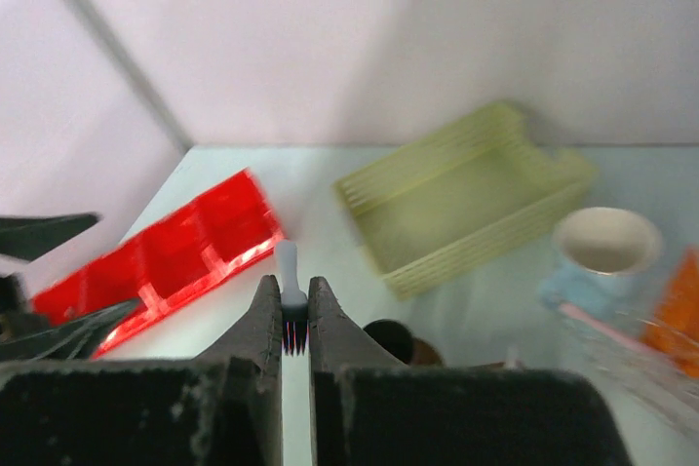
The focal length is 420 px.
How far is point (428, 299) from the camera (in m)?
0.562
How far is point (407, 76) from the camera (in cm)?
67.2
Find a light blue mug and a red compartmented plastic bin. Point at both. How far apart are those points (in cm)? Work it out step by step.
Light blue mug: pixel (606, 239), depth: about 43.0 cm
Red compartmented plastic bin: pixel (162, 273), depth: about 76.5 cm
Offset in the image plane: about 57.2 cm
Depth offset = 76.5 - 43.0 = 33.5 cm
Straight-line distance = sqrt(offset in the image plane^2 + depth offset^2) = sqrt(57.2^2 + 33.5^2) = 66.3 cm
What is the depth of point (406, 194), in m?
0.689
